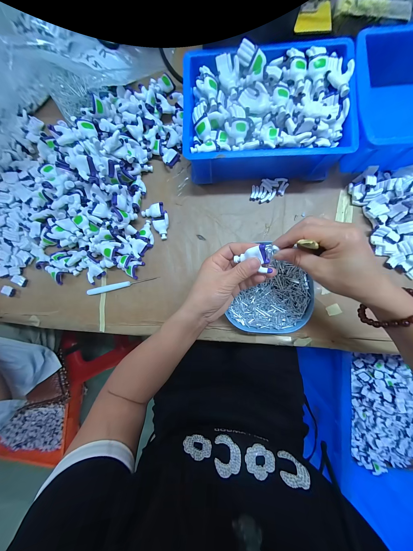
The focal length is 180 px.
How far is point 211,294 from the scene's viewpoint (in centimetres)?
21.0

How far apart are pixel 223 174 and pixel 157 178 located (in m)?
0.126

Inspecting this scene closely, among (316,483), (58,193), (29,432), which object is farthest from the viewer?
(29,432)

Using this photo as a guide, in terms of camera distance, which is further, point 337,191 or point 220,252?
point 337,191

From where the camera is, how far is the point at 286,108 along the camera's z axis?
0.864ft

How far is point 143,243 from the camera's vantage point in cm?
32.5

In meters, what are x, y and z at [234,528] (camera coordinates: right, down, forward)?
(0.024, 0.216, 0.153)

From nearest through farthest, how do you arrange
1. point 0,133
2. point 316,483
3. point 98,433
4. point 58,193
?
point 316,483, point 98,433, point 58,193, point 0,133

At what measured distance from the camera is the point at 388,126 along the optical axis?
1.282 ft

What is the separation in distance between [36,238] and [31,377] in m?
0.486

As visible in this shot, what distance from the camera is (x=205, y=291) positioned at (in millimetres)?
213

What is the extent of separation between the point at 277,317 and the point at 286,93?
0.339m

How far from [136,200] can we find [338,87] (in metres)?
0.352

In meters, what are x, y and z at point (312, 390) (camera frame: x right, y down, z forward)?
(0.303, 0.330, 0.513)

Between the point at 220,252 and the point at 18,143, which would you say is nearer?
the point at 220,252

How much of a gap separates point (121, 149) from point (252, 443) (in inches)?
18.84

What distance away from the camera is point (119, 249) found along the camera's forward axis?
327mm

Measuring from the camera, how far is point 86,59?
0.327m

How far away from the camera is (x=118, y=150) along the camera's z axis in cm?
30.8

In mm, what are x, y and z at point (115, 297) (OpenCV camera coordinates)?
(-173, 41, 338)

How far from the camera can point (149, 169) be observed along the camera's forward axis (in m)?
0.342

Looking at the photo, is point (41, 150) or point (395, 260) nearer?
point (395, 260)

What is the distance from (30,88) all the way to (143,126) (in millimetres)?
293
